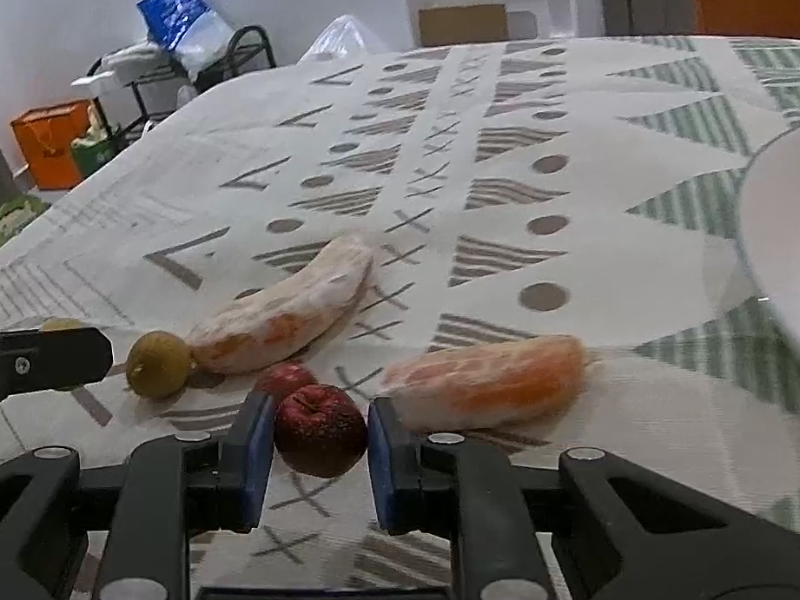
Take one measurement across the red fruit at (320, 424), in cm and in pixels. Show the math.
True span: about 1.9 cm
Edge pixels: (320, 385), (320, 477)
Span in the image = 477 - 385 = 92 px
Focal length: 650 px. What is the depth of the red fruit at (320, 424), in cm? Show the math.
Depth = focal length * true span / span in the image = 650 * 1.9 / 92 = 13.4 cm
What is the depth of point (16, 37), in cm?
228.3
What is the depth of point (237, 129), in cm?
47.1
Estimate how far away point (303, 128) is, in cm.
43.2
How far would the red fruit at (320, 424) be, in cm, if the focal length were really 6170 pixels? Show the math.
Depth = focal length * true span / span in the image = 6170 * 1.9 / 92 = 127.4 cm
